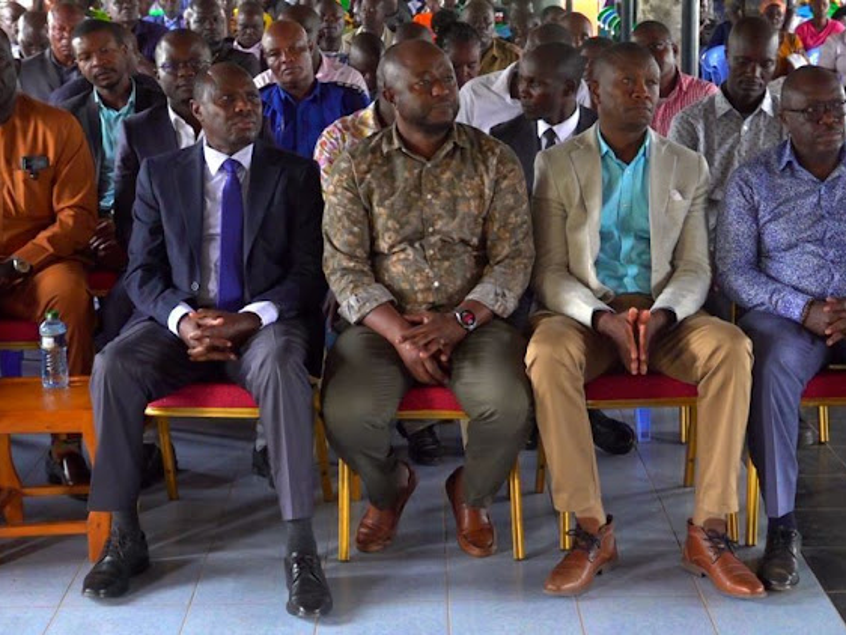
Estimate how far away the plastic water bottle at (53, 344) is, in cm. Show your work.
Opposite edges: (52, 309), (54, 390)
True size ≈ 24.5 cm
Size in the image = √((54 - 52)² + (390 - 309)²) = 81 px
Focal length ≈ 1330 px
Depth = focal length · true size / size in the image = 1330 · 24.5 / 81 = 402.3 cm
